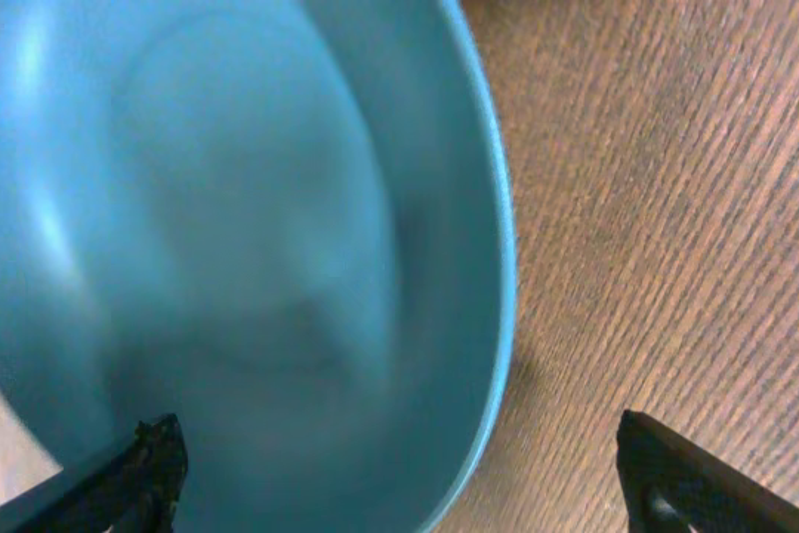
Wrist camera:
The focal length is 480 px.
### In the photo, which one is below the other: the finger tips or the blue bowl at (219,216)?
The finger tips

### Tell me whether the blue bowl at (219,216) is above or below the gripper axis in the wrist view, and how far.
Up: 0.7 inches

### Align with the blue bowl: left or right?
Left

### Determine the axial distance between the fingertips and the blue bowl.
3.2 inches

